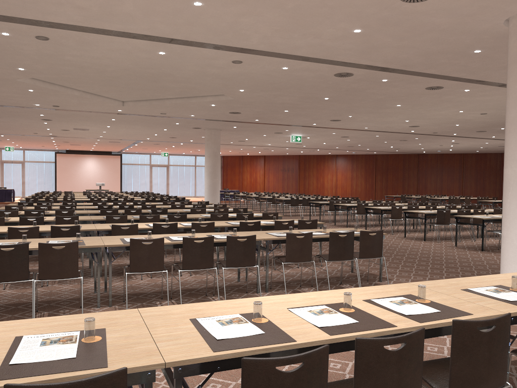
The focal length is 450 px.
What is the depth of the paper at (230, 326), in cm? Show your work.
Endpoints: (196, 318), (264, 332)
True span ≈ 41.0 cm
Apparent span = √((264 − 196)² + (332 − 318)²) = 69 px
Distance = focal length × true span / apparent span = 450 × 41.0 / 69 = 267.4 cm
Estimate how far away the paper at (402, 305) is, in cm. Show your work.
Endpoints: (371, 299), (439, 311)
True span ≈ 48.2 cm
Apparent span = √((439 − 371)² + (311 − 299)²) = 69 px
Distance = focal length × true span / apparent span = 450 × 48.2 / 69 = 314.3 cm
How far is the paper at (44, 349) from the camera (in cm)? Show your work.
Endpoints: (9, 364), (79, 331)
True span ≈ 39.4 cm
Apparent span = √((79 − 9)² + (364 − 331)²) = 77 px
Distance = focal length × true span / apparent span = 450 × 39.4 / 77 = 230.3 cm
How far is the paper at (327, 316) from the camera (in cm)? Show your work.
Endpoints: (288, 309), (358, 322)
True span ≈ 45.1 cm
Apparent span = √((358 − 288)² + (322 − 309)²) = 71 px
Distance = focal length × true span / apparent span = 450 × 45.1 / 71 = 285.8 cm
